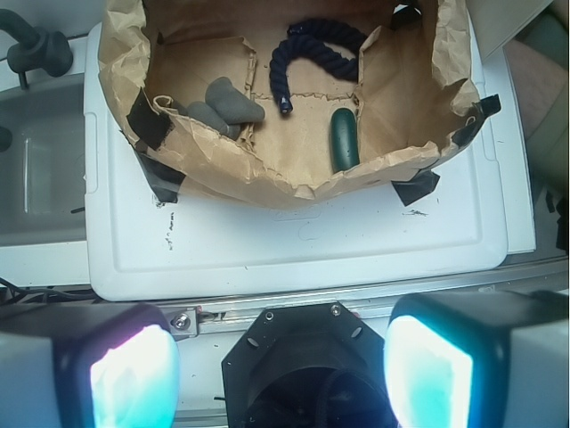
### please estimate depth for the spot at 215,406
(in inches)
That's 10.7 inches.

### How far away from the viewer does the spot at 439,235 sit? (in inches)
Approximately 10.9 inches.

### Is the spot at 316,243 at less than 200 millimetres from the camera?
no

